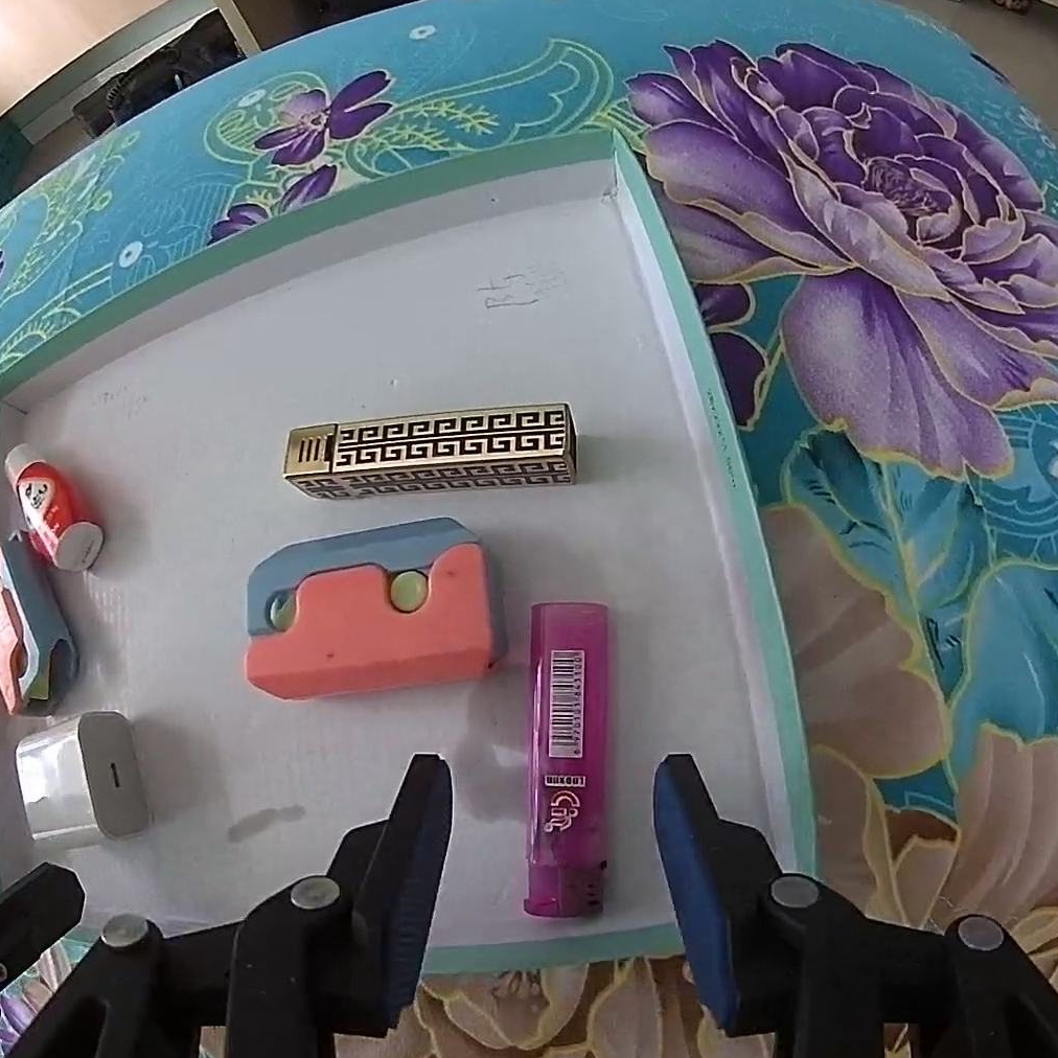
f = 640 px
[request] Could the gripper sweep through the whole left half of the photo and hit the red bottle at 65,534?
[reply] yes
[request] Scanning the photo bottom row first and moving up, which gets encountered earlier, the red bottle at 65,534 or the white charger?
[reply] the white charger
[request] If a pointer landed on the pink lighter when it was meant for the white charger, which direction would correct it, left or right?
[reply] left
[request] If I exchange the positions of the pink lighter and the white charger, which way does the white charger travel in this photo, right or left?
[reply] right
